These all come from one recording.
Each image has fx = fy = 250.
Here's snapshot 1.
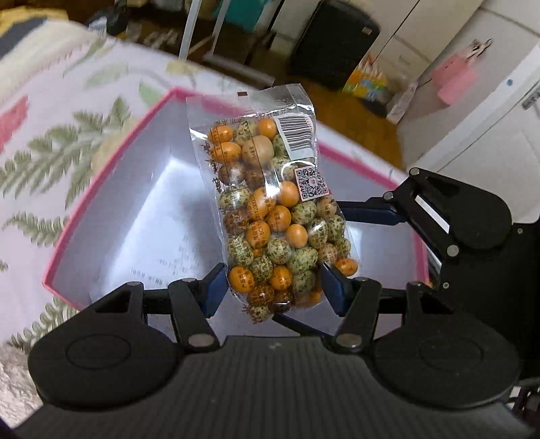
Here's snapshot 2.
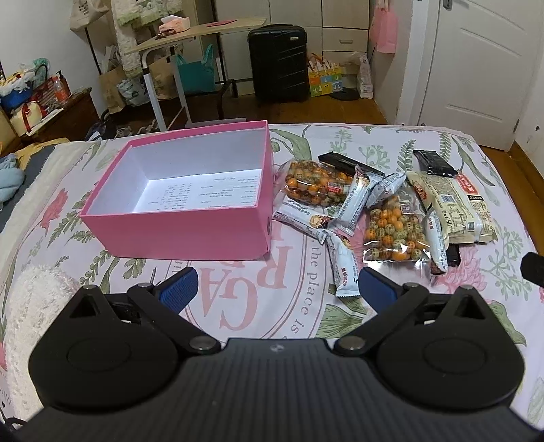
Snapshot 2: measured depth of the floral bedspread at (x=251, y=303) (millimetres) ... 317
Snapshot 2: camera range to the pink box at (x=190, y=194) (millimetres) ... 469
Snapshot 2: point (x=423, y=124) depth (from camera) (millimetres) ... 1260
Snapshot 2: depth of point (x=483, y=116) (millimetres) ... 1098
